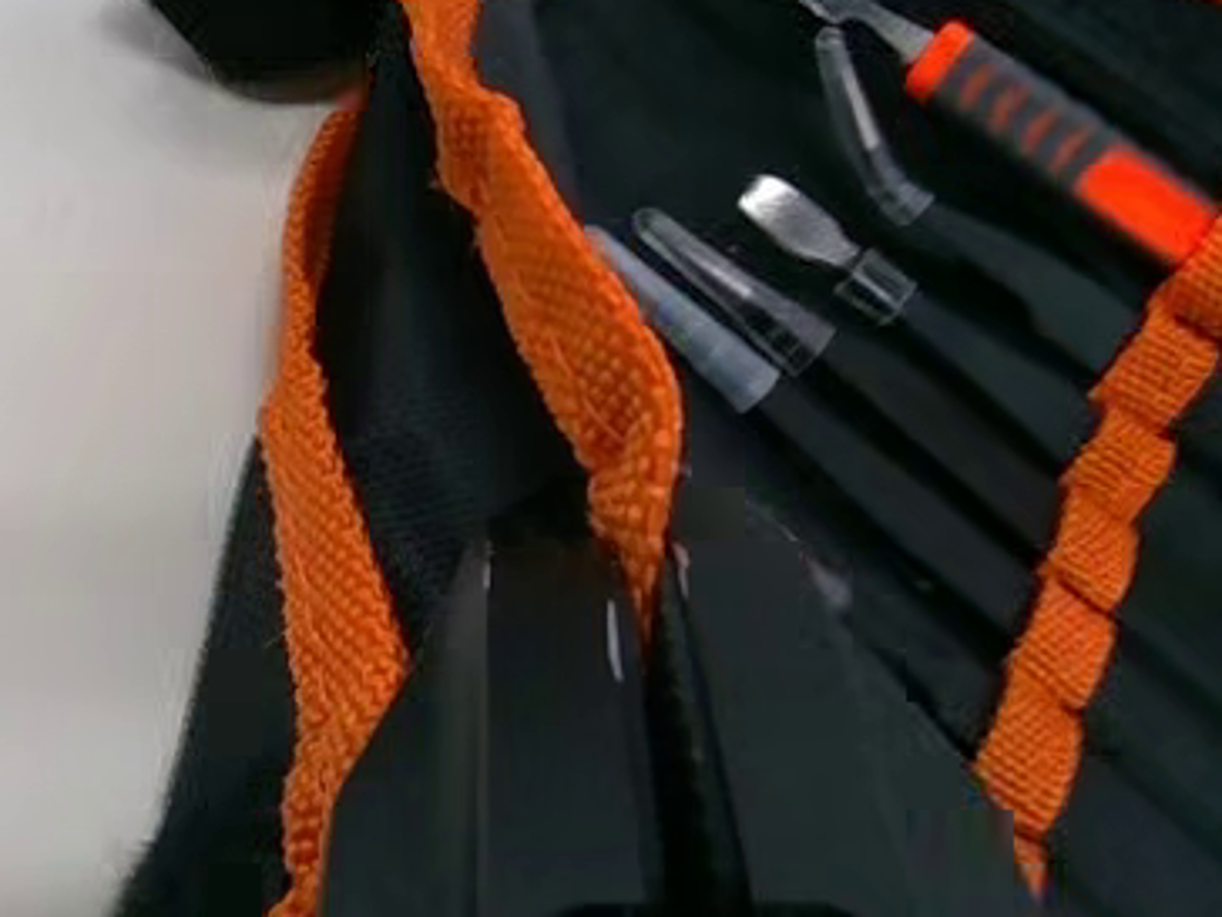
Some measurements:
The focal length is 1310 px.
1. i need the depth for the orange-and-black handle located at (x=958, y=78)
6.3 inches from the camera.
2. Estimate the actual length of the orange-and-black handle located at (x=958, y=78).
close to 1.5 inches
